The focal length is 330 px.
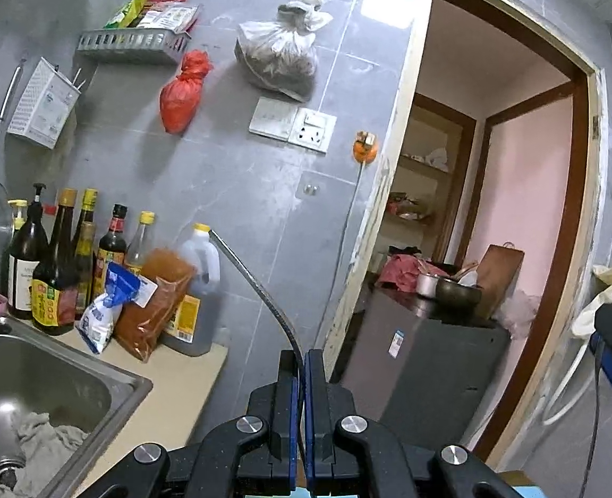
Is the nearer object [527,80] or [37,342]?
[37,342]

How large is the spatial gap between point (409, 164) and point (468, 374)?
1393mm

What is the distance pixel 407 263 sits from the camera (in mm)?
1772

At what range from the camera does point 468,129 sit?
76.39 inches

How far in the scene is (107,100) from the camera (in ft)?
2.09

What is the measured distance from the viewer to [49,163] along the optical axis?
559 millimetres

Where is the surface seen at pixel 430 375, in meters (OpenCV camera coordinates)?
(0.485, 0.477, 1.125)

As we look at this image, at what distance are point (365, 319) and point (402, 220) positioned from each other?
810 millimetres

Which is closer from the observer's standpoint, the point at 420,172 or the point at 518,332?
the point at 518,332

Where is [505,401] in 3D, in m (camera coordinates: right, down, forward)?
(0.703, 0.513, 0.888)

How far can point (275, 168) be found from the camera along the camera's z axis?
676mm

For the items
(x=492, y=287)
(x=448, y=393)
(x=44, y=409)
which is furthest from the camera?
(x=492, y=287)

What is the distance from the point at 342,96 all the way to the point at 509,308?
1.06 meters

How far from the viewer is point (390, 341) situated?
1.26m

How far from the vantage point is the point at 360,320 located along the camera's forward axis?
1669 mm

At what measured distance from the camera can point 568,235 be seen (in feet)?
2.71

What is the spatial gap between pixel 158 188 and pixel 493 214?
167.7 cm

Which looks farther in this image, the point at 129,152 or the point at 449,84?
the point at 449,84

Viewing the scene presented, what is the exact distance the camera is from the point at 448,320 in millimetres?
1168

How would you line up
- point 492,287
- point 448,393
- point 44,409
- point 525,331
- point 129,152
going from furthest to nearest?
point 492,287 → point 448,393 → point 525,331 → point 129,152 → point 44,409

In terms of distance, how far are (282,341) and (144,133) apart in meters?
0.57

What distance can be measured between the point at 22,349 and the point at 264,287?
0.52 metres

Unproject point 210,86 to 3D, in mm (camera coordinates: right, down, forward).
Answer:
(-211, -369, 651)
